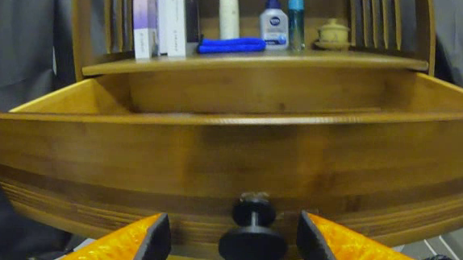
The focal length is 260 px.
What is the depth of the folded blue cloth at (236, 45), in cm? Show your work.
Real size ~ 13.8 cm
Edge pixels: (197, 46), (266, 45)
Size in pixels = sqrt((266 - 197)**2 + (46 - 45)**2) = 69 px
Distance from the camera = focal length * real size / size in pixels = 260 * 13.8 / 69 = 52.0 cm
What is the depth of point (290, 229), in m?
0.15
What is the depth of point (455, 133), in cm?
12.7
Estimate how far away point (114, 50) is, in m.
0.46
